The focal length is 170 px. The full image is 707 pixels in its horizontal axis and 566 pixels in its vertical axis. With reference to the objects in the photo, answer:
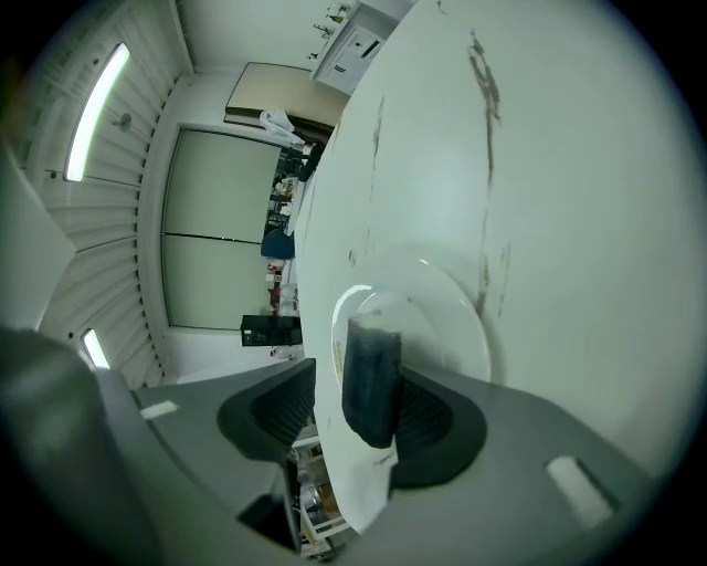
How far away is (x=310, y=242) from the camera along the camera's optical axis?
33.6 centimetres

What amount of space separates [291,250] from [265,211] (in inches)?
49.52

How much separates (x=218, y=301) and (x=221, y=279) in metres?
0.487

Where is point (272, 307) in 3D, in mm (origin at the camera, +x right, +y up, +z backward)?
(-1647, -606, -3353)

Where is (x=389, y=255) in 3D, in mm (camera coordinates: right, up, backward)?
(32, 19, -129)

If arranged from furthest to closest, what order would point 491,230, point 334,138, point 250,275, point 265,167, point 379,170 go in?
point 250,275
point 265,167
point 334,138
point 379,170
point 491,230

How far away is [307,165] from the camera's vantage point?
2052 millimetres

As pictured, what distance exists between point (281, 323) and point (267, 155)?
10.237 ft

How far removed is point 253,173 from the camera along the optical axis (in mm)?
2419

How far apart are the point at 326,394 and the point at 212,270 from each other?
3505 millimetres

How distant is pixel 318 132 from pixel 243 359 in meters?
4.838

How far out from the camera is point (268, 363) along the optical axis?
3.581 m

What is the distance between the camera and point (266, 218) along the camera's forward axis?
9.199 ft

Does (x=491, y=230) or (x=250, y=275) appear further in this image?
(x=250, y=275)

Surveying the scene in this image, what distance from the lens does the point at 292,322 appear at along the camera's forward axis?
310.1cm

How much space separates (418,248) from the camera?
0.365 ft

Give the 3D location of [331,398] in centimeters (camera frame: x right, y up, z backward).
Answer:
(-2.5, -17.1, -20.9)

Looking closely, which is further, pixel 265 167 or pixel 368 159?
pixel 265 167

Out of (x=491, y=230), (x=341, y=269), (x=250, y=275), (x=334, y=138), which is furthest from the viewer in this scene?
(x=250, y=275)

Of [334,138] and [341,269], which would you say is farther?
[334,138]

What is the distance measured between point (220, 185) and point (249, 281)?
186.5 cm

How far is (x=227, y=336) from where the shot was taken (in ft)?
9.740

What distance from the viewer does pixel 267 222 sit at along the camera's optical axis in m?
2.874
